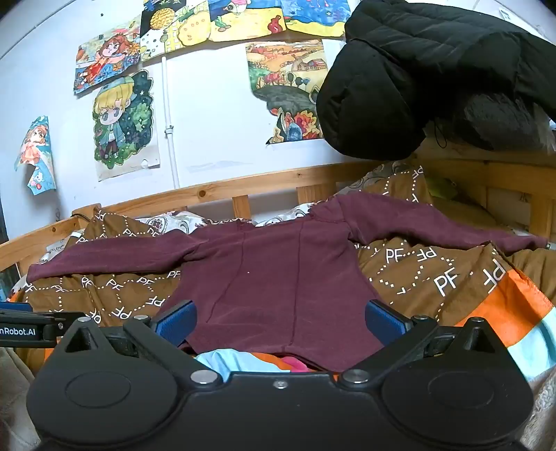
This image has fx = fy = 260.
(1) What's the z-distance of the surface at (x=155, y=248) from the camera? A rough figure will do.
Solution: around 56 cm
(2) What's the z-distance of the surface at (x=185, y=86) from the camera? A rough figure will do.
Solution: around 70 cm
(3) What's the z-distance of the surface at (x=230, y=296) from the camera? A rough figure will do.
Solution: around 43 cm
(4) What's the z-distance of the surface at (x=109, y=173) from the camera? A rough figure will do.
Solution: around 74 cm
